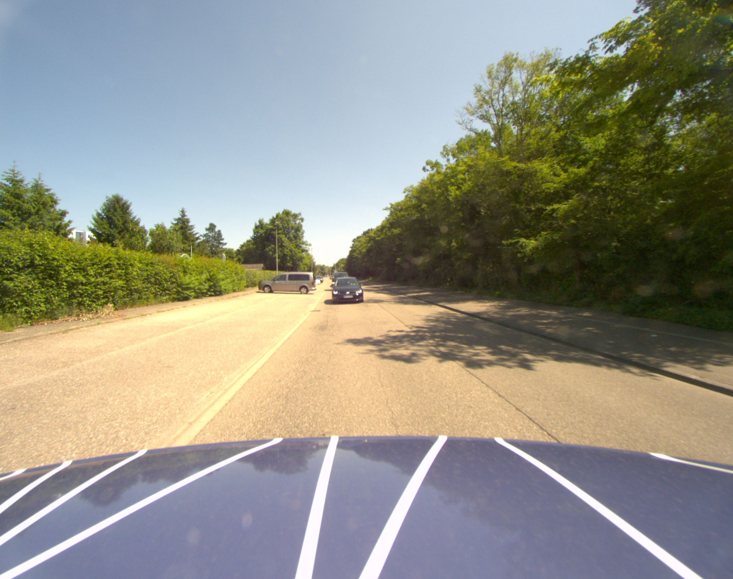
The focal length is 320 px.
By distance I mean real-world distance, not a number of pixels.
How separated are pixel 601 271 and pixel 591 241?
4.29 ft

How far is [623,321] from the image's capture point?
10.4 meters

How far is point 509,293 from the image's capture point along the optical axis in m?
19.0

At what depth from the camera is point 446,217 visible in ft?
86.1

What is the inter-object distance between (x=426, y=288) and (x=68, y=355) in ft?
90.7

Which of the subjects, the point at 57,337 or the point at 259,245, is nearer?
the point at 57,337

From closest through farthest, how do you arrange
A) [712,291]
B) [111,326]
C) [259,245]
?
[111,326]
[712,291]
[259,245]

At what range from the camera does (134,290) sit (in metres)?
12.0

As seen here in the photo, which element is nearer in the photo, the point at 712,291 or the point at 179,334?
the point at 179,334

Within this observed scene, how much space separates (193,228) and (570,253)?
51.4 meters

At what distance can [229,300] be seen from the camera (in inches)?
758

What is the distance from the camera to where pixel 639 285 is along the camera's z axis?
13638 millimetres

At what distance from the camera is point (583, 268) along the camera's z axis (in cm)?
1499

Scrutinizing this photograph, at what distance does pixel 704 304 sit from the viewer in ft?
36.7

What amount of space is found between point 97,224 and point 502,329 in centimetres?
5123

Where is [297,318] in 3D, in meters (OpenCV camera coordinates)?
(-2.82, 1.14, 12.60)

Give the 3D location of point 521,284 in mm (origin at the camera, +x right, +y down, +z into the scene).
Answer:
(9260, -354, 20467)

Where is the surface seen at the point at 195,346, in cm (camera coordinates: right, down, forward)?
(-405, 133, 722)

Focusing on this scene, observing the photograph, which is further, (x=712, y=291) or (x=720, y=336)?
(x=712, y=291)

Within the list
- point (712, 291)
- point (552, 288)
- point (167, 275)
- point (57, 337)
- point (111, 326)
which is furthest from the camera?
point (552, 288)

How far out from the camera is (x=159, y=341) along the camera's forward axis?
7.47 m

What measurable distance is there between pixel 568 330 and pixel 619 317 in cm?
297

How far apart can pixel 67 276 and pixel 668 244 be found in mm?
19281
